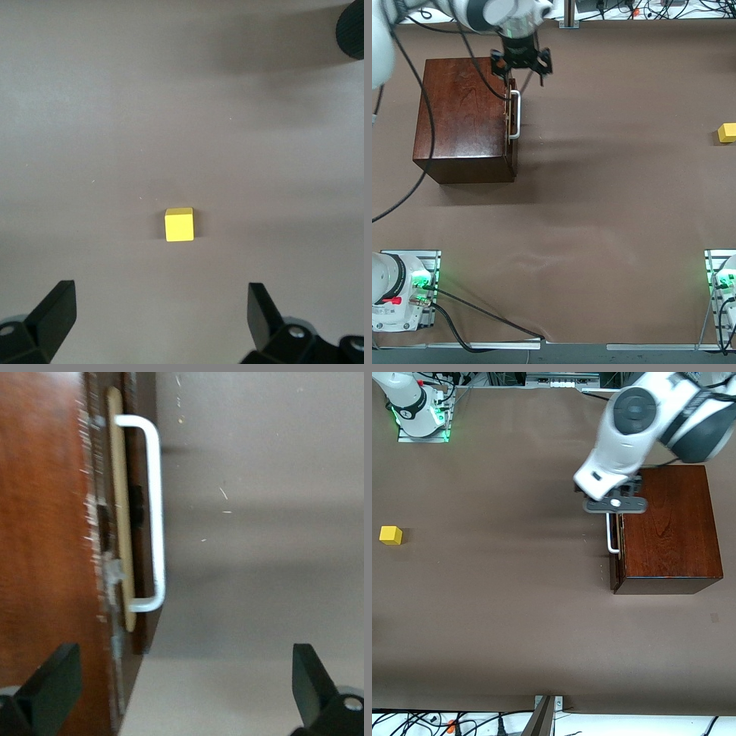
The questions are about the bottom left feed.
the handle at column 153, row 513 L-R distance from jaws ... left by 1.4 inches
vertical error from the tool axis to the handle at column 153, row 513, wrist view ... up by 2.1 inches
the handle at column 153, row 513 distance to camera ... 11.5 inches
